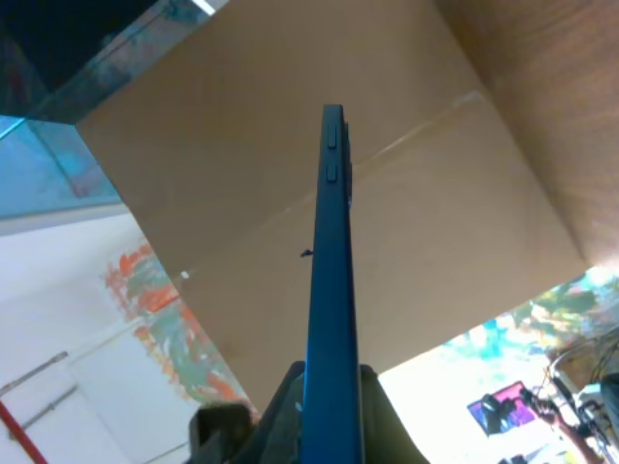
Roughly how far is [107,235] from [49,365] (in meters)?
0.747

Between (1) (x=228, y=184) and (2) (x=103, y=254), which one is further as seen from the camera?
(2) (x=103, y=254)

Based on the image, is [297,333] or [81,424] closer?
[297,333]

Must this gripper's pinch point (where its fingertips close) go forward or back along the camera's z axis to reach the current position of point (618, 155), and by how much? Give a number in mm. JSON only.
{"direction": "forward", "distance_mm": 355}

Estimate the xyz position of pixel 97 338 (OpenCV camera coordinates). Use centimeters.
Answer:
(-122.5, 61.8, 251.6)

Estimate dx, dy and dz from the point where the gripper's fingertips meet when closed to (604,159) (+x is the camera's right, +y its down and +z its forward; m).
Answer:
(0.352, -0.123, 0.386)

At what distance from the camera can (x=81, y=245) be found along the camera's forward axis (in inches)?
91.72

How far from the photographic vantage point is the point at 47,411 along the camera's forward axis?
223.0cm

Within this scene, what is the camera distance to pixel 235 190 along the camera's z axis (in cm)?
84.0

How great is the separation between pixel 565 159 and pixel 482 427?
85.62 inches

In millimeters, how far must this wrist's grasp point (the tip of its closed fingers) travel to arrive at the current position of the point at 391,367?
794

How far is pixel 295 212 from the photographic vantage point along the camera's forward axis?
823mm

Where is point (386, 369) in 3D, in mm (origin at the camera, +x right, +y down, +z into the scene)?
(156, 278, 837)

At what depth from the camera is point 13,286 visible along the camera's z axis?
2.160 metres

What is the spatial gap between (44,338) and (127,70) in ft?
6.605

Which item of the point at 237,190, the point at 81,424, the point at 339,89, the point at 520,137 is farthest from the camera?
the point at 81,424

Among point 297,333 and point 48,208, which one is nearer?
point 297,333

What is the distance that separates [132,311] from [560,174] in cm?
243.6

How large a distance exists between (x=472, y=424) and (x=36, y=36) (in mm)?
2621

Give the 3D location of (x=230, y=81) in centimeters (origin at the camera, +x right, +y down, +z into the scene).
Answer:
(-15.0, -28.7, 81.0)

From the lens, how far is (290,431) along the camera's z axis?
64 millimetres

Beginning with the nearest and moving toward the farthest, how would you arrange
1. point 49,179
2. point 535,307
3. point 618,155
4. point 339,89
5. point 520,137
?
point 618,155 < point 520,137 < point 339,89 < point 49,179 < point 535,307

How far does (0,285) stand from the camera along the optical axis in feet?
6.836

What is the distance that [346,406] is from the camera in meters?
0.064

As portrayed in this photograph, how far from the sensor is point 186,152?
84.7 cm

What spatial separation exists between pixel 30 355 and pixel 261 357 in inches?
76.44

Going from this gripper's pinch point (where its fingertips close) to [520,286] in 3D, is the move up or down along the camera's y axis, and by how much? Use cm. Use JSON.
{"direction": "down", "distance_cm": 7.0}
